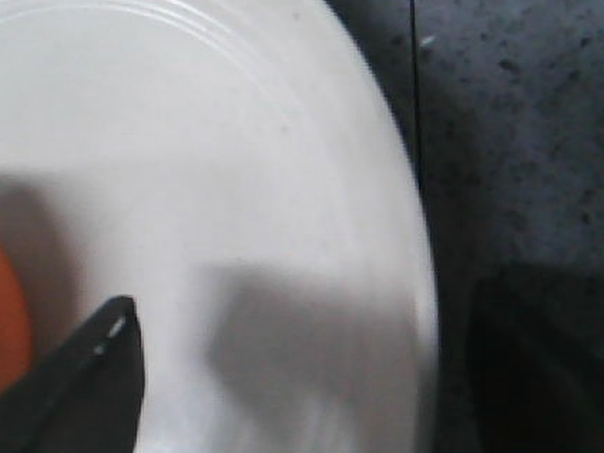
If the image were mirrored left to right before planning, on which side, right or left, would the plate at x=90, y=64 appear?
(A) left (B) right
(B) right
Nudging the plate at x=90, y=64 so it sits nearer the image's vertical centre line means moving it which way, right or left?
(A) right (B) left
(A) right
